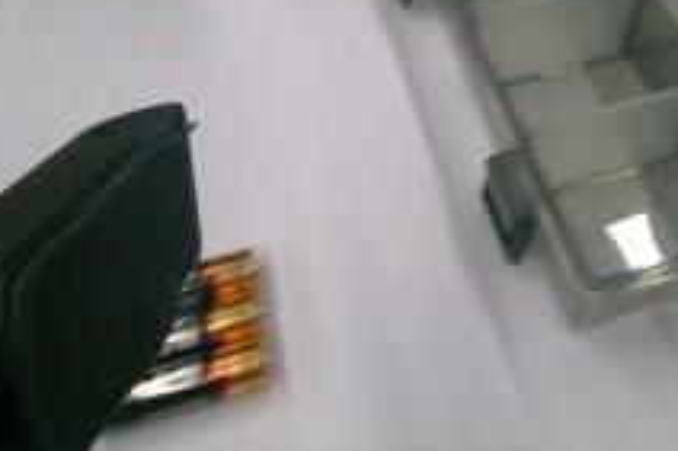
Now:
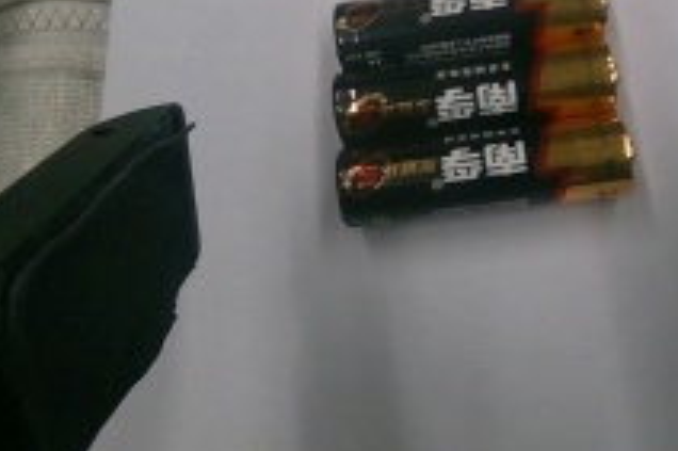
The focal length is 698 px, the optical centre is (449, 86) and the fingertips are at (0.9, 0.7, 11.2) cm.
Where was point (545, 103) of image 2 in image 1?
[215, 336]
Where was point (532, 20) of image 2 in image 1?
[211, 285]
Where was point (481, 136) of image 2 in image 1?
[175, 363]
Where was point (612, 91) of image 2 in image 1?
[256, 322]
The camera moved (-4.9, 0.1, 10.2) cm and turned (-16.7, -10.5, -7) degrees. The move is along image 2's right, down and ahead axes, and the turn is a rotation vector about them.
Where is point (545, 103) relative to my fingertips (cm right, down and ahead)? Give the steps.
Match in image 1: (215, 336)
Lens distortion: small
Corrected for the turn = (215, 336) rotated by (16.7, 10.5, 7) degrees = (345, 97)
Shift in x = 345 - 545 = -200 px
Pixels from centre = 345 - 449 = -104 px
Depth = (focal length × move right - pixels from centre × move ahead) / shift = (698 × (-4.9) - (-104) × 10.2) / (-200) = (-3420.2 - (-1060.8)) / (-200) = -2359.4 / (-200) = 11.8 cm
Right of the camera = (x - centre x) × depth / focal length = (545 - 449) × 11.8 / 698 = 1.6 cm
Down from the camera = (y - centre y) × depth / focal length = (103 - 86) × 11.8 / 698 = 0.3 cm
From the fingertips = (right, down, depth) - fingertips = (1.6, 0.3, 11.8) - (0.9, 0.7, 11.2) = (0.7, -0.4, 0.6) cm
Between the fingers? maybe
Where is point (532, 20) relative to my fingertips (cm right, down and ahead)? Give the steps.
Match in image 1: (211, 285)
Lens distortion: small
Corrected for the turn = (211, 285) rotated by (16.7, 10.5, 7) degrees = (344, 52)
Shift in x = 344 - 532 = -188 px
Pixels from centre = 344 - 449 = -105 px
Depth = (focal length × move right - pixels from centre × move ahead) / shift = (698 × (-4.9) - (-105) × 10.2) / (-188) = (-3420.2 - (-1071)) / (-188) = -2349.2 / (-188) = 12.5 cm
Right of the camera = (x - centre x) × depth / focal length = (532 - 449) × 12.5 / 698 = 1.5 cm
Down from the camera = (y - centre y) × depth / focal length = (20 - 86) × 12.5 / 698 = -1.2 cm
From the fingertips = (right, down, depth) - fingertips = (1.5, -1.2, 12.5) - (0.9, 0.7, 11.2) = (0.6, -1.9, 1.3) cm
Between the fingers? no
